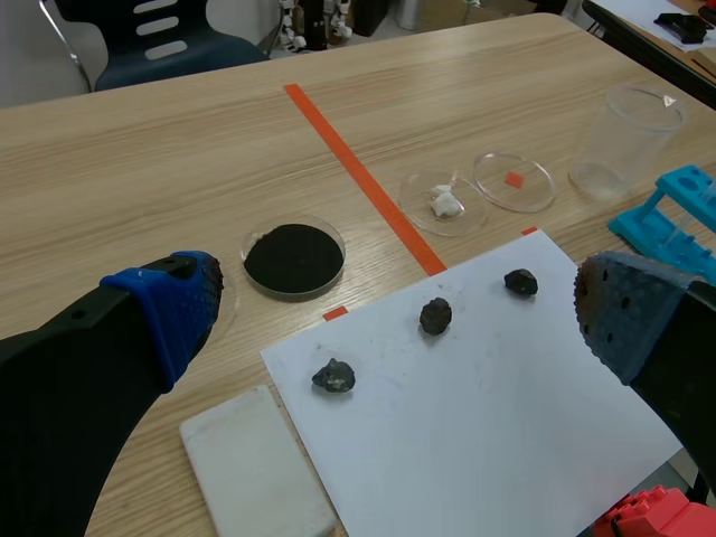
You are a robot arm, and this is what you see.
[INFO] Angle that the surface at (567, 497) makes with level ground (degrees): 1
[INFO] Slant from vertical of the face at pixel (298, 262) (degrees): 88
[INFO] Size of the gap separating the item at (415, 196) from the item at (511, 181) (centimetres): 1.0
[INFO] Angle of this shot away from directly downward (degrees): 38
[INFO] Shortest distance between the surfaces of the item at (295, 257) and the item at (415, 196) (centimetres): 7.5
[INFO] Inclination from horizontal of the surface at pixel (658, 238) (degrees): 5
